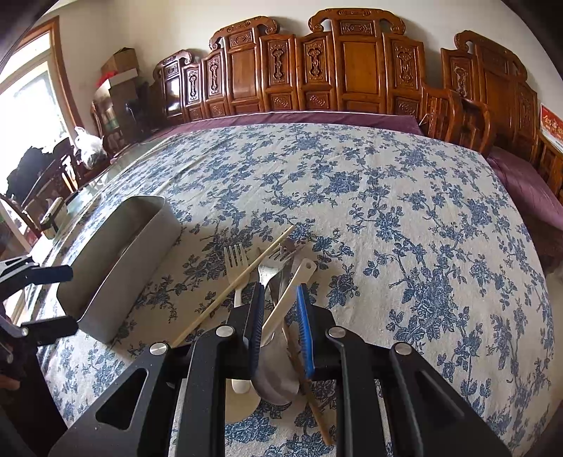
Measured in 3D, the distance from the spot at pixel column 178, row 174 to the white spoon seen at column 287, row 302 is 398 mm.
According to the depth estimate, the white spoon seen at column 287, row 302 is 168 mm from the camera.
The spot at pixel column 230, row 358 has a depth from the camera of 70 mm.
